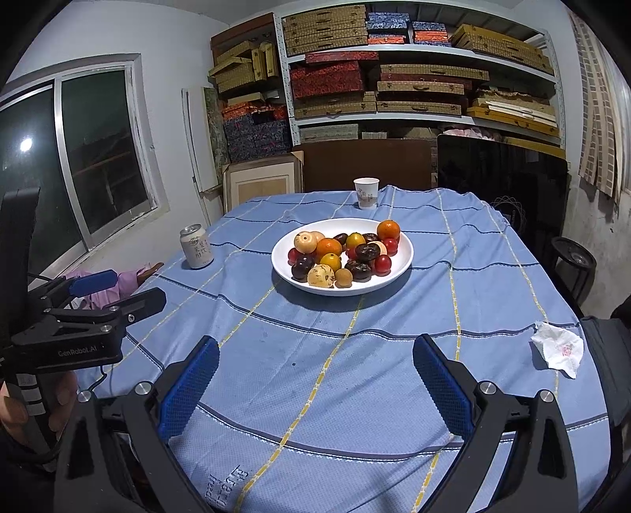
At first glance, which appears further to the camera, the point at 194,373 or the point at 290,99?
the point at 290,99

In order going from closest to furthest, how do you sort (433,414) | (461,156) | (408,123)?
(433,414)
(461,156)
(408,123)

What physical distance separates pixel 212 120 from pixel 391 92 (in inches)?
51.42

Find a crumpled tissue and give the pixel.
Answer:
[558,349]

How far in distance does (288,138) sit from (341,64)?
667mm

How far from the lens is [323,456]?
0.568 feet

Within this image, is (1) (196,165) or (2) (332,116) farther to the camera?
(1) (196,165)

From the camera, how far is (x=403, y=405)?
210mm

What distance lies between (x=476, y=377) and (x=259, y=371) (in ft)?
0.85

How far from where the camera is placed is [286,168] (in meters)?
1.52

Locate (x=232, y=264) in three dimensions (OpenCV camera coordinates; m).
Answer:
(-0.182, -0.011, 0.498)

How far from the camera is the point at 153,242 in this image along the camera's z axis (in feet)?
4.20

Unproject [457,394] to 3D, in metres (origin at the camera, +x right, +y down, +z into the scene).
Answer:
(0.048, 0.043, 0.065)

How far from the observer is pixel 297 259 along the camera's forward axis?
43.1 centimetres

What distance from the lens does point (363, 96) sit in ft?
3.87

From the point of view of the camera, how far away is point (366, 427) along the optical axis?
0.645ft

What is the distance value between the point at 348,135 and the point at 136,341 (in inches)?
60.83

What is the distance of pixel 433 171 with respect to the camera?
50.45 inches
